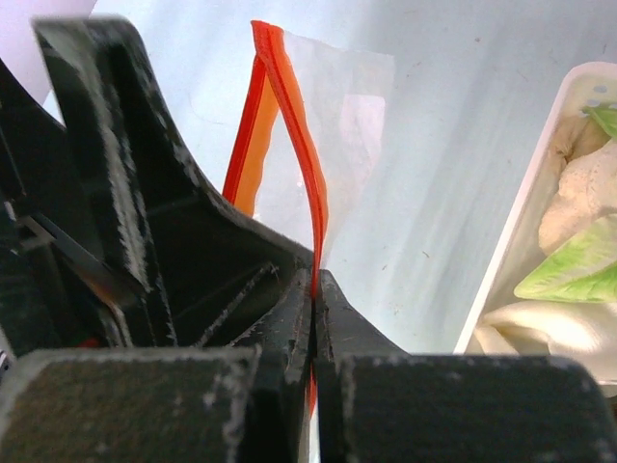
Q1. Verify: the spot at pixel (605, 172) has smaller depth from the camera than the spot at pixel (601, 146). Return JSON.
A1. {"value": true}

Q2. Verify: the spot at pixel (66, 298) has smaller depth from the camera than the spot at pixel (413, 219). Return JSON.
A2. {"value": true}

Q3. Verify: the spot at pixel (511, 65) has smaller depth from the camera than the white perforated basket near (526, 212). Return JSON.
A3. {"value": false}

Q4. Verify: the spot at pixel (567, 30) has smaller depth from the camera than the spot at pixel (561, 284). Return JSON.
A4. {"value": false}

